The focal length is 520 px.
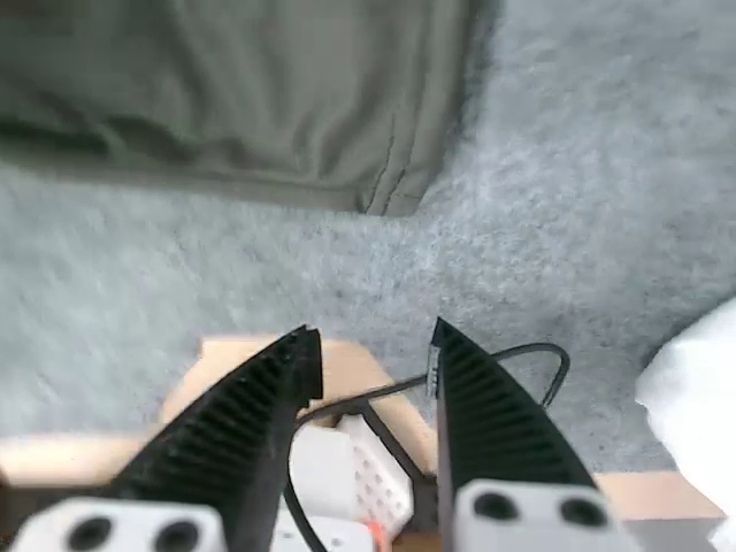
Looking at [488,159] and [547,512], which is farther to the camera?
[488,159]

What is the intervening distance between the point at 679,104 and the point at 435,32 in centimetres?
8.8

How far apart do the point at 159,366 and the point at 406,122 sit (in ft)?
0.527

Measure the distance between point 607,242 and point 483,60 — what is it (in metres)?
0.085

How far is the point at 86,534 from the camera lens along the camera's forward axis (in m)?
0.071

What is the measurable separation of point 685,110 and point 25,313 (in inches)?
11.05

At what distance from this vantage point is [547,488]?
7.8 cm

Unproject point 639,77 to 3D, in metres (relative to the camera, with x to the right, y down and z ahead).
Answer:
(0.094, -0.064, 0.176)

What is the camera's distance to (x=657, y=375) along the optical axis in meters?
0.224

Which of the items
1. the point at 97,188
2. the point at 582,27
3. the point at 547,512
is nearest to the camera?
the point at 547,512

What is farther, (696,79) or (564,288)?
(564,288)

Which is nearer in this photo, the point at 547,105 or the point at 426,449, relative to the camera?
the point at 547,105

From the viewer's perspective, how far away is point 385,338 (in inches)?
9.10

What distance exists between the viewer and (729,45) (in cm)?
17.1

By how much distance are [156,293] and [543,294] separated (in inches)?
6.48

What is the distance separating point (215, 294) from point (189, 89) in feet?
0.281

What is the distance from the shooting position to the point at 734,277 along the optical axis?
207 mm

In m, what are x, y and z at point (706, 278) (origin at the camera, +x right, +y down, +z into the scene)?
(0.137, 0.004, 0.208)

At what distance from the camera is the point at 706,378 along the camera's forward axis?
21.6 centimetres

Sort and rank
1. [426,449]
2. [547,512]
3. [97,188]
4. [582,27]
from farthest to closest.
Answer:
1. [426,449]
2. [97,188]
3. [582,27]
4. [547,512]

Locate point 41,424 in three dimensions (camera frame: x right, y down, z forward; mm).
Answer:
(-166, 82, 272)

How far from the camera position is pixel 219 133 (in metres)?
0.193

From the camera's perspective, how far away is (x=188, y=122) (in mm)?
192
